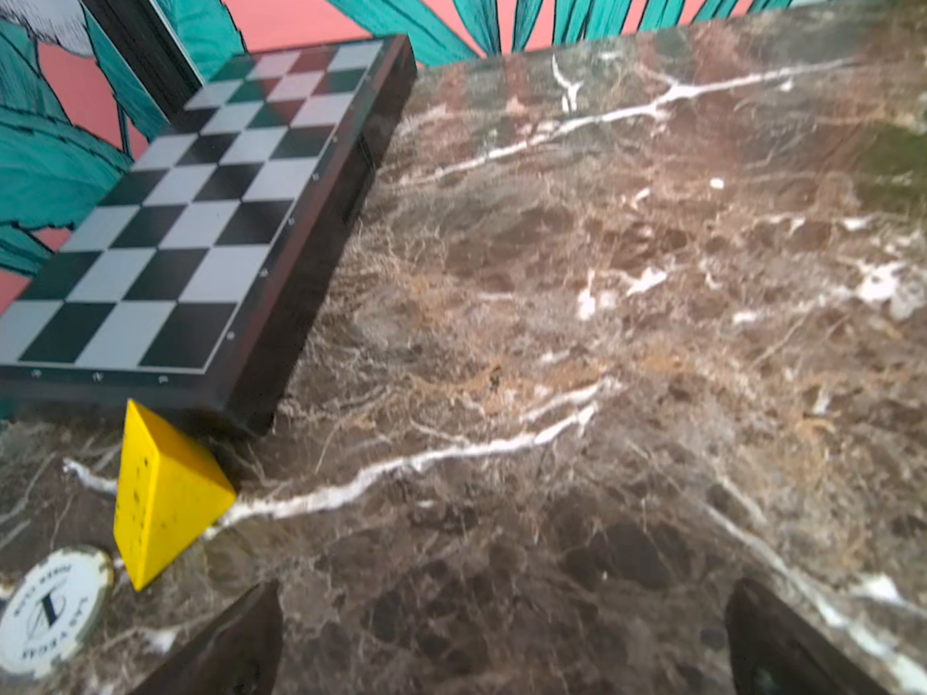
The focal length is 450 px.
The checkerboard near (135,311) lies ahead of the gripper tips, along the gripper axis, by 119 millimeters.
Lining my fingers up with the checkerboard takes a sideways move of 158 millimeters to the left.
